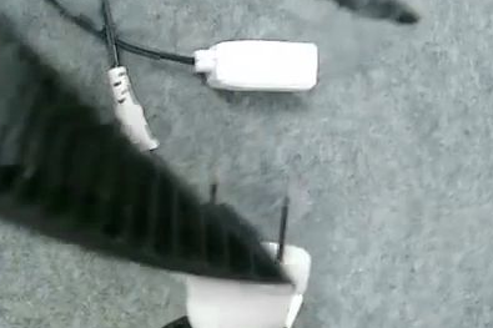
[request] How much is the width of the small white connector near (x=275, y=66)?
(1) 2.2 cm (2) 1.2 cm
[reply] (1) 2.2 cm
